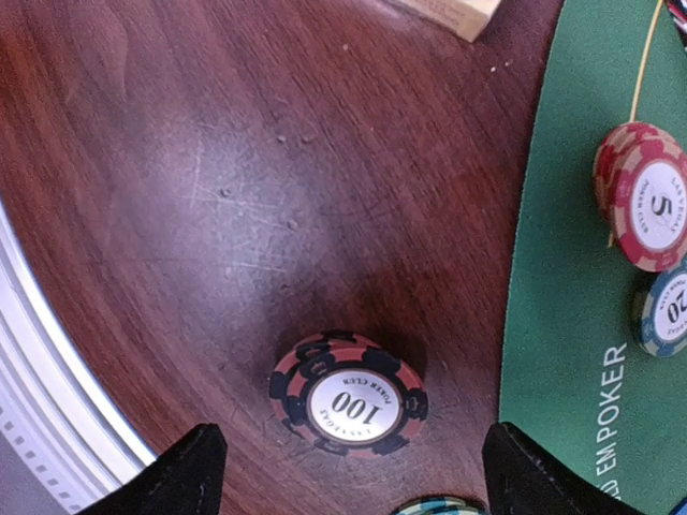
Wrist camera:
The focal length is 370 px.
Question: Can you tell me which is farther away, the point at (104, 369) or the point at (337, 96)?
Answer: The point at (104, 369), it's more distant.

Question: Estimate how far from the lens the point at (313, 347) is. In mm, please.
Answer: Its depth is about 104 millimetres.

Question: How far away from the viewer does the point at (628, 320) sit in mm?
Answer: Maybe 103 millimetres.

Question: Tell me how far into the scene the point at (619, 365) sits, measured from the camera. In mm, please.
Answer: I'd say 107 millimetres.

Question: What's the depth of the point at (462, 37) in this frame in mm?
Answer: 91 millimetres or so.

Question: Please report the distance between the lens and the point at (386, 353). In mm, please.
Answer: Roughly 98 millimetres.

